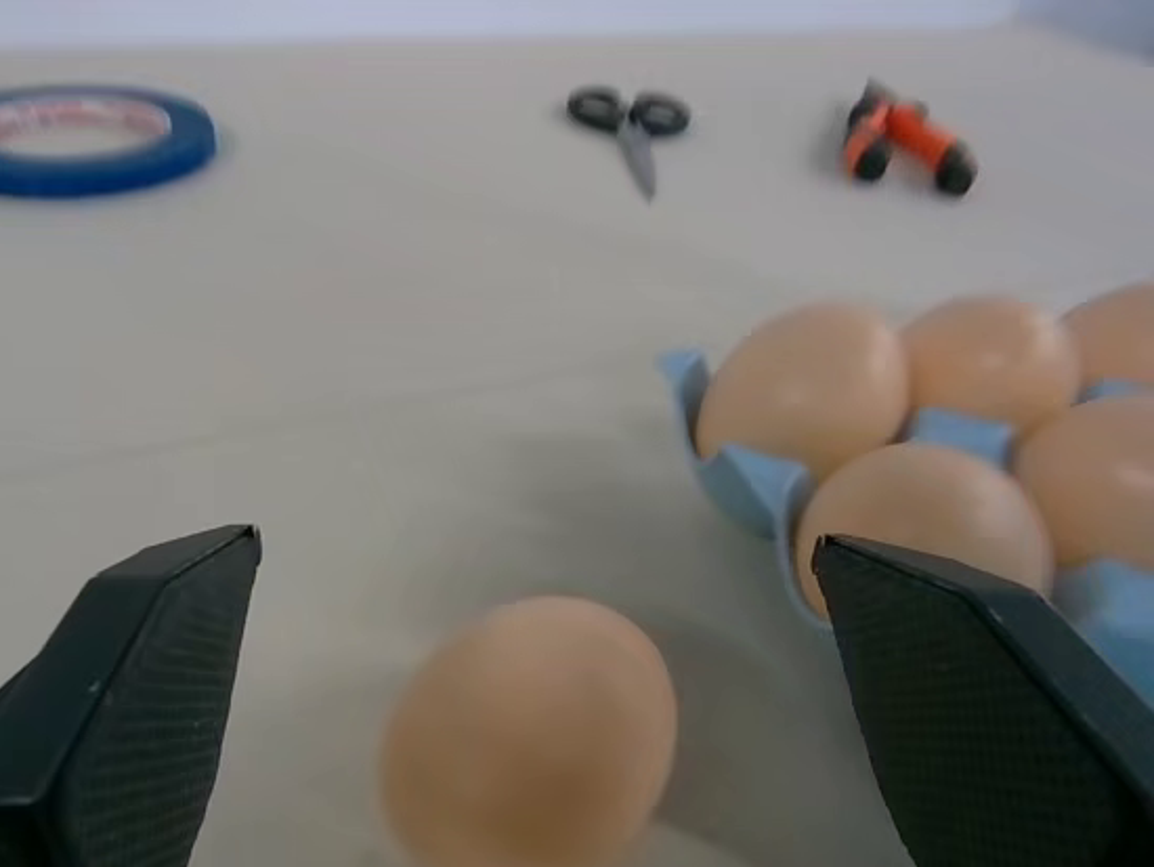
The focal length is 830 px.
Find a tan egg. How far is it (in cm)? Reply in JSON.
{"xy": [527, 754], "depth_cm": 11.4}
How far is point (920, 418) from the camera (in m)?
0.16
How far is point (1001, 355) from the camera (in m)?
0.16
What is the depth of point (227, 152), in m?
0.35
